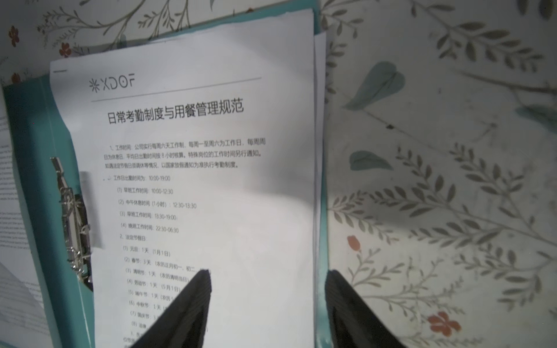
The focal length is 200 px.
Prompt: wrist cam says up or down from the tool axis for the sheet at <188, 117>?
(a) down (b) up
Response: (b)

Prompt: What's the horizontal offset of the sheet at <188, 117> from the tool tip in this view?
(a) right: 5.6 centimetres (b) left: 5.6 centimetres
Response: (b)

Prompt: Given the gripper's current pointing direction, how far ahead of the fingertips is the metal clip?
(a) 5.1 centimetres (b) 3.5 centimetres (c) 10.7 centimetres (d) 7.4 centimetres
Response: (d)

